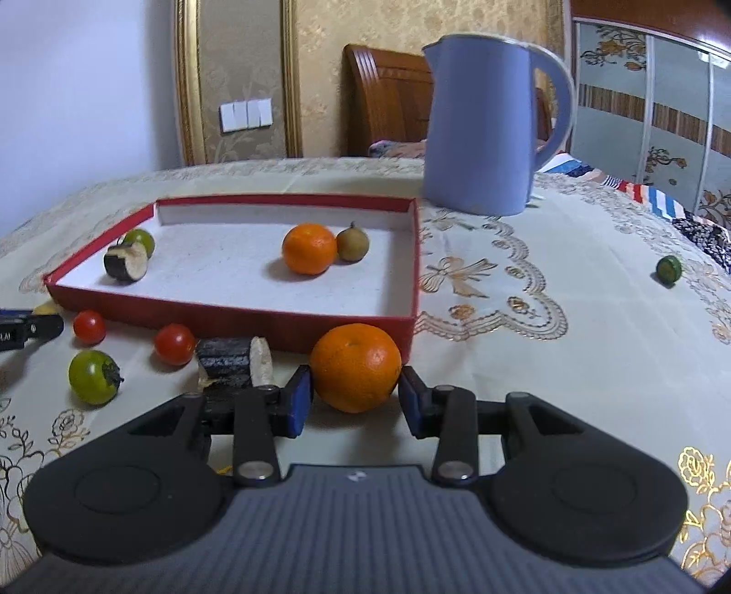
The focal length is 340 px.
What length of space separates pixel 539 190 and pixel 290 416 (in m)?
0.57

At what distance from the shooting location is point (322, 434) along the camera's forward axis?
0.15m

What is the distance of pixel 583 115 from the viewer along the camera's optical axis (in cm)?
255.5

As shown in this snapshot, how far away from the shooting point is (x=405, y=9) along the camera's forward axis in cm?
114.0

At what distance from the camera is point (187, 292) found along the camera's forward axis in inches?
10.07

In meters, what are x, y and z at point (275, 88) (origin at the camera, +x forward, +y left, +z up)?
(0.983, 0.267, 0.677)

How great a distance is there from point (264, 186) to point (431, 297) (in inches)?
14.35

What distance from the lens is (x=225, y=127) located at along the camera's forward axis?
3.074 feet

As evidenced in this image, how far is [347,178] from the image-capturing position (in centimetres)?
52.5

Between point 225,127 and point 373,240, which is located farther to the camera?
point 225,127

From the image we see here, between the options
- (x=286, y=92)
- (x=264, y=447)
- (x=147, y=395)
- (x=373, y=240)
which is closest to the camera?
(x=264, y=447)

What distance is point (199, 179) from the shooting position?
0.57 metres

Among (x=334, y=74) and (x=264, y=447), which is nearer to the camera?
(x=264, y=447)

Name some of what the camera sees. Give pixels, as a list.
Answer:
- tray (413, 255)

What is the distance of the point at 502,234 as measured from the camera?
345 mm

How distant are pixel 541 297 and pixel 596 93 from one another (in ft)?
11.90

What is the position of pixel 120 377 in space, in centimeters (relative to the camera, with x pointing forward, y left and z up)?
(16.2, 13.9, -5.2)

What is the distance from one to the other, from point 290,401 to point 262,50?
116.8 centimetres
